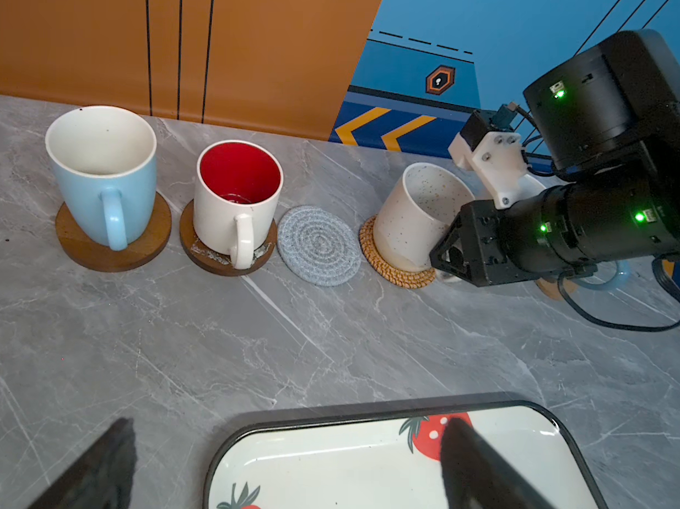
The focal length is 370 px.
Along the approach direction, how far is the speckled white ceramic mug at (x=419, y=212) past the fingertips?
=> 0.282 m
Does the speckled white ceramic mug at (x=419, y=212) sit on the left-hand side of the gripper in this picture? (Y/N)
=> N
how far ahead along the gripper direction is the grey round woven coaster at (x=319, y=248)
=> 0.321 m
So is the glossy brown disc coaster at (x=88, y=253) left of the fingers, or right of them?
=> left
The grey round woven coaster at (x=319, y=248): left or right of the hand?
=> right
How far forward along the approach axis does the glossy brown disc coaster at (x=88, y=253) sit relative to the gripper's fingertips?
=> 0.251 m
